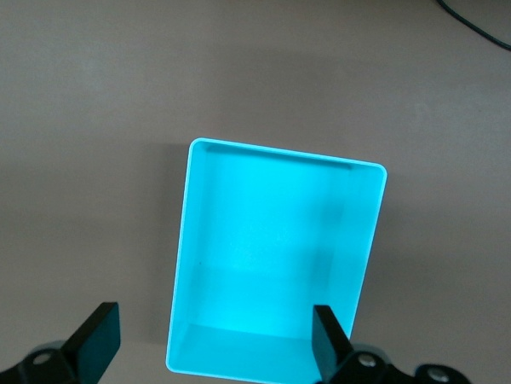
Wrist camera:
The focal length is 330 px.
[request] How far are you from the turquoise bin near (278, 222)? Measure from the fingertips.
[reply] 340 mm
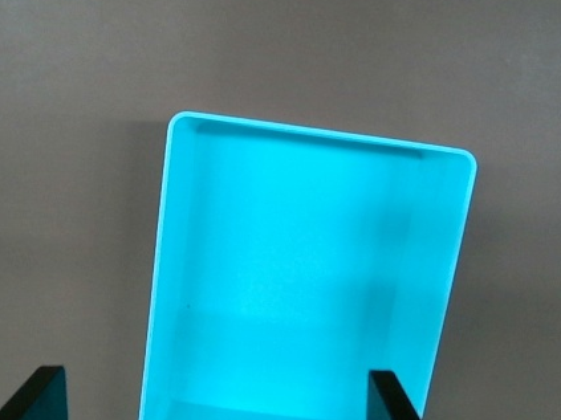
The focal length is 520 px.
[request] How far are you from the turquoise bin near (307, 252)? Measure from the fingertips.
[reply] 339 mm
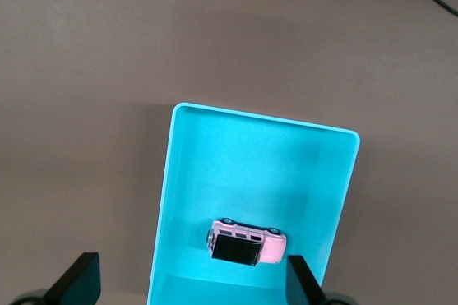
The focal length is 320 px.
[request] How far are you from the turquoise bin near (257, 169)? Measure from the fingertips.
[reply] 345 mm
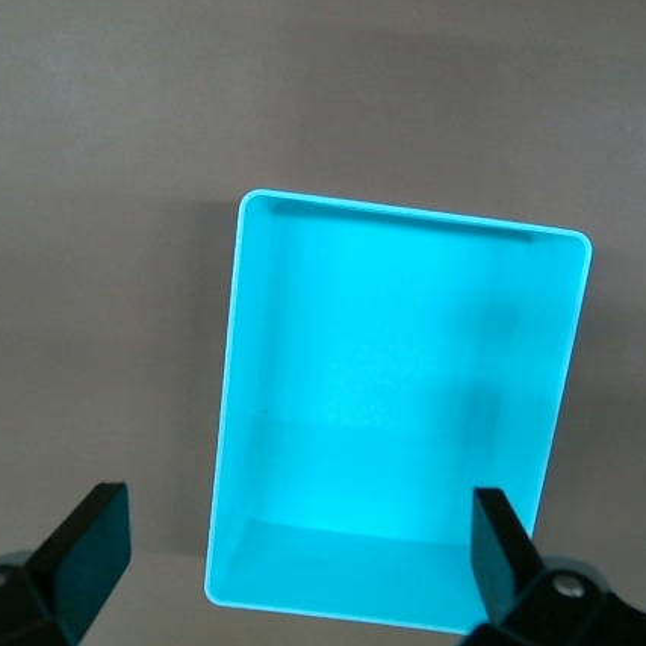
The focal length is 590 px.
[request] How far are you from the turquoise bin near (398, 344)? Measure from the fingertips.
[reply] 338 mm
